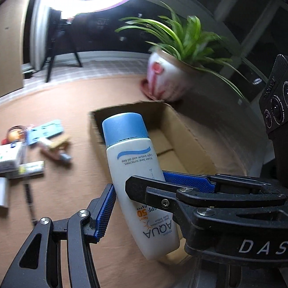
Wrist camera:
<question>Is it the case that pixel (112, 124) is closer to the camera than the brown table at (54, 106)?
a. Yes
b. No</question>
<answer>a.</answer>
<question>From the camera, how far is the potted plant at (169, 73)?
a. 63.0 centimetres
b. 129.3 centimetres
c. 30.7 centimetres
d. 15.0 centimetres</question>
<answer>c.</answer>
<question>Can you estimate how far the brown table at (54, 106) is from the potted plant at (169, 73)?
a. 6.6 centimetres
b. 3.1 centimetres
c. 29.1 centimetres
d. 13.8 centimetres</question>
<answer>c.</answer>
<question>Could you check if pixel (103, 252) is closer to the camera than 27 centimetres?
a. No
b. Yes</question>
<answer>b.</answer>
